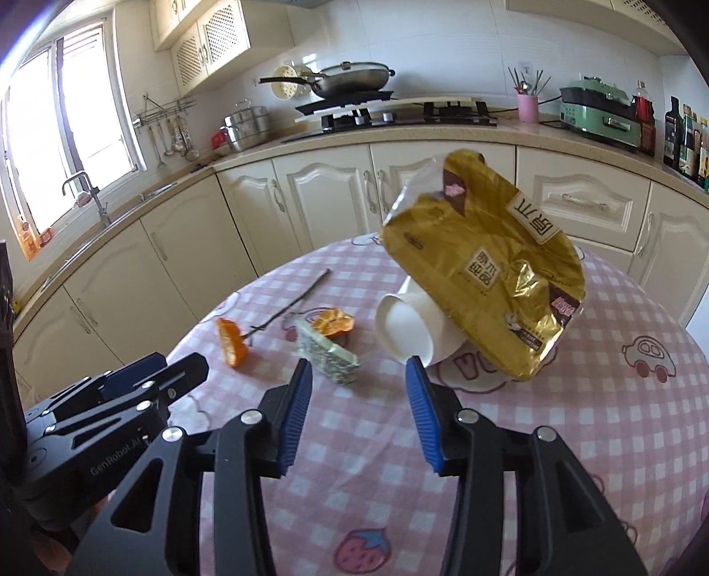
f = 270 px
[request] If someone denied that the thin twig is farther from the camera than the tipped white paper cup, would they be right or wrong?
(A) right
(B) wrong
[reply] (B) wrong
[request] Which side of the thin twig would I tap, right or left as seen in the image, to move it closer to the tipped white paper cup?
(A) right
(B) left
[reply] (B) left
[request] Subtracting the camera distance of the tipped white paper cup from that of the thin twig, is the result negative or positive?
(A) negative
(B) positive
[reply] (B) positive
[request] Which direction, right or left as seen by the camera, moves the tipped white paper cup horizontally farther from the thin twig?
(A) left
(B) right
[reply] (B) right
